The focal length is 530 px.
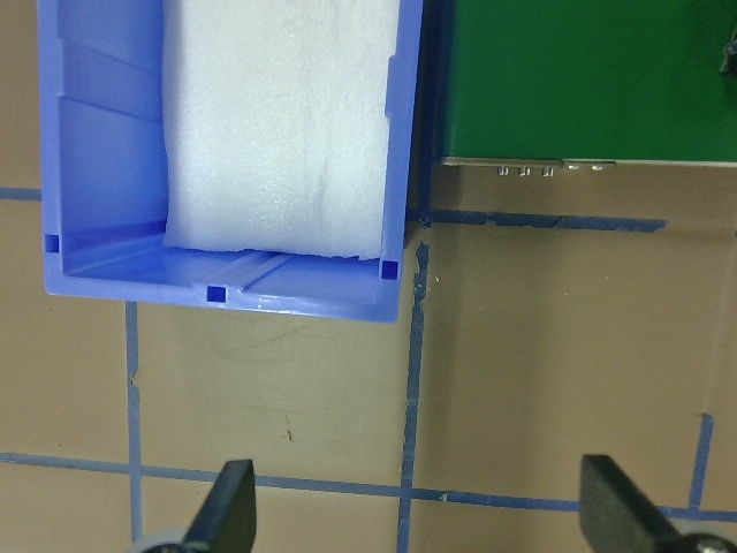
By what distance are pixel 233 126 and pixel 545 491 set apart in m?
0.386

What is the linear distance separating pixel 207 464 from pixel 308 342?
0.144 m

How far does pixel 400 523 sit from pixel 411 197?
279 mm

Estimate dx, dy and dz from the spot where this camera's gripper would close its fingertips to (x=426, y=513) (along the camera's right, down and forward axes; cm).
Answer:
(3.4, 14.5, 29.5)

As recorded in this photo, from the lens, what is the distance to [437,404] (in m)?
0.436

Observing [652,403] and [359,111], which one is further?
[652,403]

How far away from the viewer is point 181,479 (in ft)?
1.526

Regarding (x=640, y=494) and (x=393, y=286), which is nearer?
(x=640, y=494)

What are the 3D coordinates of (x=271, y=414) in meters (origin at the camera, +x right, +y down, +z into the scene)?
(-0.086, 0.117, 0.447)

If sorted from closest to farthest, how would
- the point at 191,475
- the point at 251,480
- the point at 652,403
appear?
the point at 251,480 < the point at 652,403 < the point at 191,475

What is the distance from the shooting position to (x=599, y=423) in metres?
0.431

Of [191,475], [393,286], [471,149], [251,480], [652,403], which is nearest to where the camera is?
[251,480]

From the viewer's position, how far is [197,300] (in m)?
0.308

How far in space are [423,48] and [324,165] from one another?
0.110 m

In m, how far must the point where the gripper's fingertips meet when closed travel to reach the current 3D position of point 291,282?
0.195

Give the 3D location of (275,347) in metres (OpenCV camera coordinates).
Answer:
(-0.080, 0.059, 0.436)

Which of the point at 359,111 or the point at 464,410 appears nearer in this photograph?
the point at 359,111

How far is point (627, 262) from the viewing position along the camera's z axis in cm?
40.5

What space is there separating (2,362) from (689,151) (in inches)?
21.71

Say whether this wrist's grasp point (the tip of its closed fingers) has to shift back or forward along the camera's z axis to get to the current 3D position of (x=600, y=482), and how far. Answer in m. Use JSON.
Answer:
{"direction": "back", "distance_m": 0.029}

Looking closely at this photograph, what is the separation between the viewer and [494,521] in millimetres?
453

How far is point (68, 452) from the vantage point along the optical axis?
1.532 ft

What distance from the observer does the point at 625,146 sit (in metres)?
0.336

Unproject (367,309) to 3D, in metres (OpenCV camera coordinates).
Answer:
(-0.003, 0.019, 0.305)

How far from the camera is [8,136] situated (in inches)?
16.48

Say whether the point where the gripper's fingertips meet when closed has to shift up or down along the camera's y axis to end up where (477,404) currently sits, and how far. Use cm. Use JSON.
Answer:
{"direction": "down", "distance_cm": 4.7}

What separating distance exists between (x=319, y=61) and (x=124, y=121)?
0.141 m
